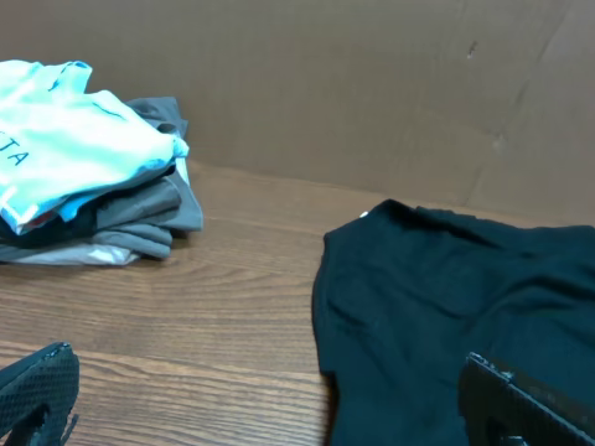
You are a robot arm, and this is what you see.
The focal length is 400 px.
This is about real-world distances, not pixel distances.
### Tell me how far it is between the spot at pixel (154, 336) and the spot at pixel (255, 167). Reply in plain English.
It's about 355 mm.

### how far apart the spot at pixel (114, 92) and the spot at pixel (401, 118)
Reply in plain English.
About 400 mm.

### distance camera the spot at pixel (154, 336)
Reply in plain English.
299 mm.

